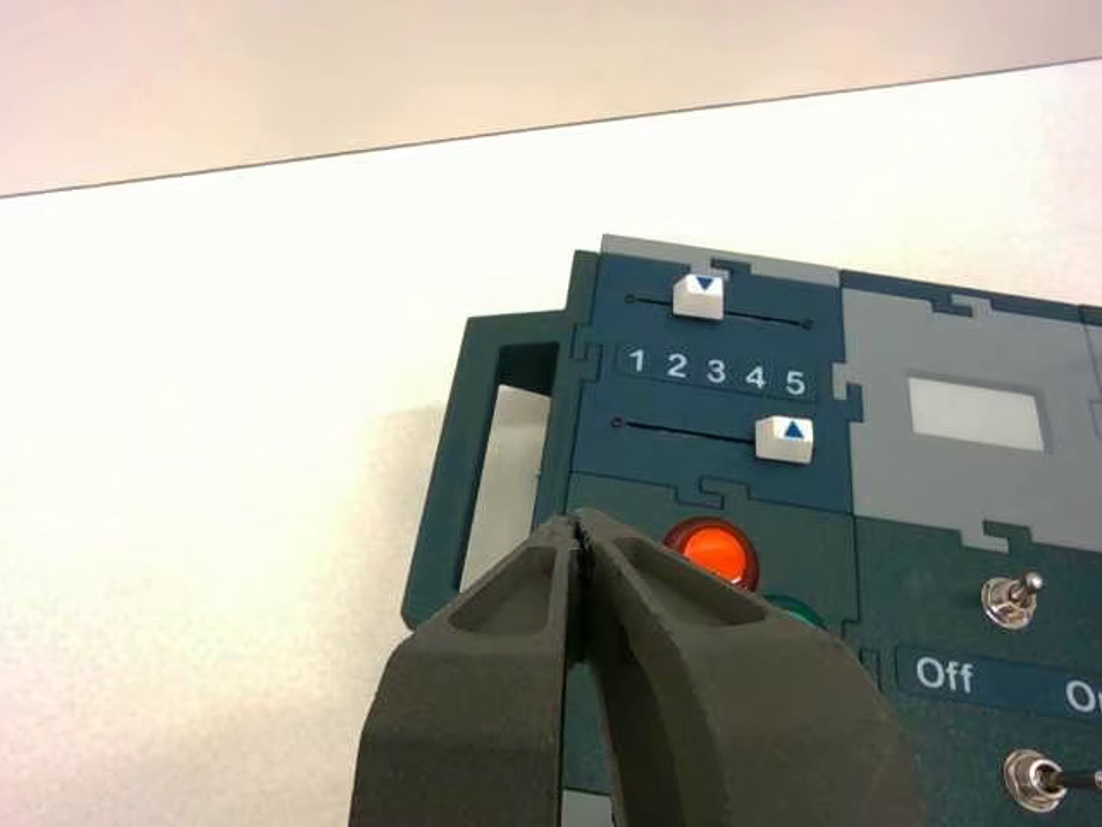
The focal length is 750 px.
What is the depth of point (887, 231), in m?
0.428
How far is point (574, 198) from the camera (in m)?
0.429
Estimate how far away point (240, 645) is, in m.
0.307
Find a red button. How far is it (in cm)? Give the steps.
Location: (701, 538)
Edge pixels: (679, 526), (758, 568)
Size in the image = sqrt((758 - 679)^2 + (568 - 526)^2) = 89 px
Real size: about 2.9 cm
Depth = focal length * real size / size in the image = 750 * 2.9 / 89 = 24.4 cm
